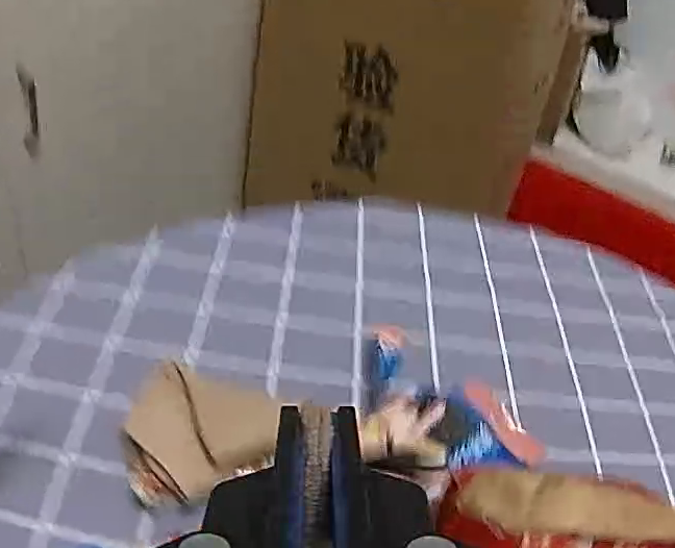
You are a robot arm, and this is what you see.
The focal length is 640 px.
How far back from the lens is the spot at pixel (144, 439)?
[1] 22.5 cm
[2] 16.0 cm
Answer:
1
More than 140 cm between the camera and the spot at pixel (34, 127)?
[1] Yes
[2] No
Answer:
2
Looking at this photo, what's the depth of the spot at pixel (488, 31)?
[1] 84.5 cm
[2] 219.7 cm
[3] 136.3 cm
[4] 354.2 cm
Answer:
1
Where along the depth axis is the spot at pixel (475, 512), counting from the camera?
[1] 9.0 cm
[2] 17.8 cm
[3] 4.5 cm
Answer:
2
Let me check the distance from the spot at pixel (652, 76) to the spot at pixel (354, 126).
[1] 83.1 cm
[2] 151.5 cm
Answer:
1
